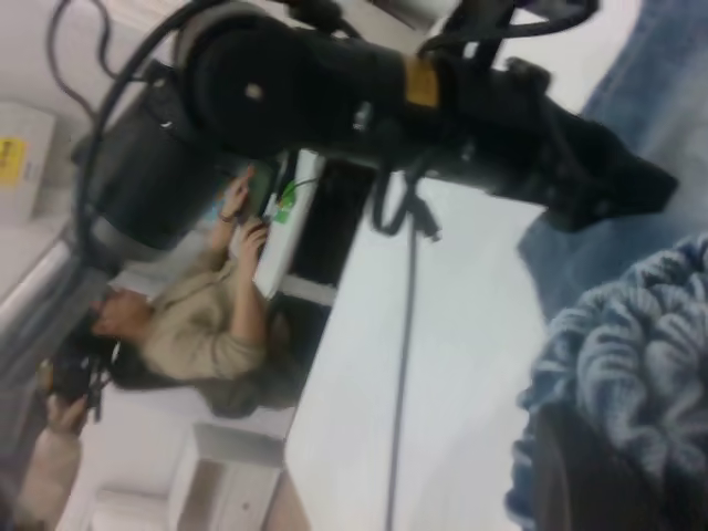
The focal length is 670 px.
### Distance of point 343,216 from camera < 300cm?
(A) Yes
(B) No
A

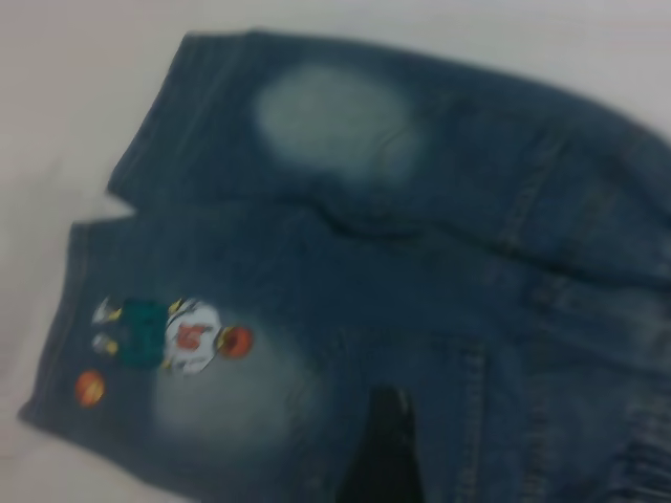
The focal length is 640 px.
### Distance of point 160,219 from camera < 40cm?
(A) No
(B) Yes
A

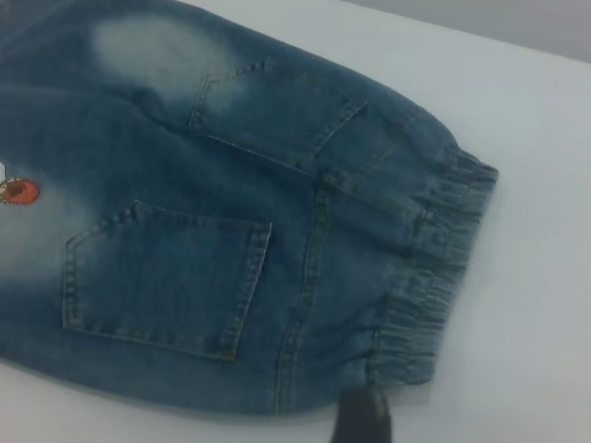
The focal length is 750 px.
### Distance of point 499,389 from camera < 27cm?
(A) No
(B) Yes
A

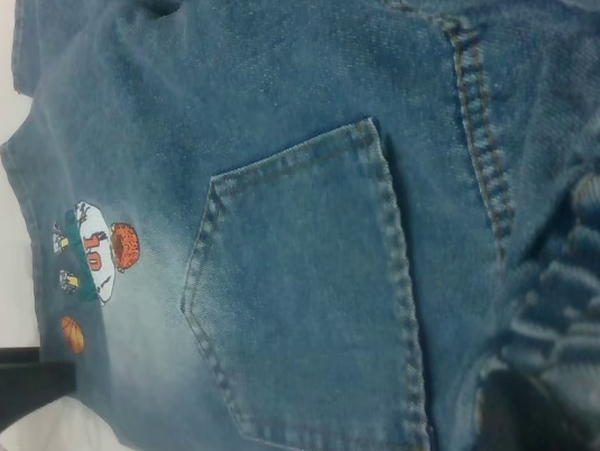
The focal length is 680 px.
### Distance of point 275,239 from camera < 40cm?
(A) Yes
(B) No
A

